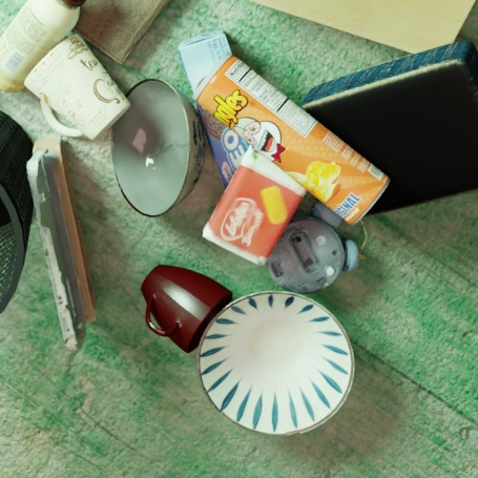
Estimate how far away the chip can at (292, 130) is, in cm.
99.4
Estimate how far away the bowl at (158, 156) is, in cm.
106.6
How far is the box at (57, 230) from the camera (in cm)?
107.4
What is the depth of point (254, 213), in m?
1.024
